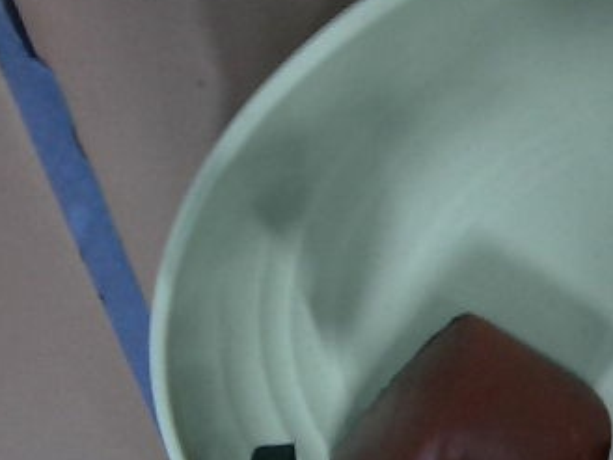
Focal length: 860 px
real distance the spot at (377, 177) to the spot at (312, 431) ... 6.2 cm
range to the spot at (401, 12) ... 10.7 cm
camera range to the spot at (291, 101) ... 11.9 cm
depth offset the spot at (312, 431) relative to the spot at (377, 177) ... 3.6 cm
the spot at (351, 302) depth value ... 16.3 cm
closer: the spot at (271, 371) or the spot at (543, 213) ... the spot at (543, 213)
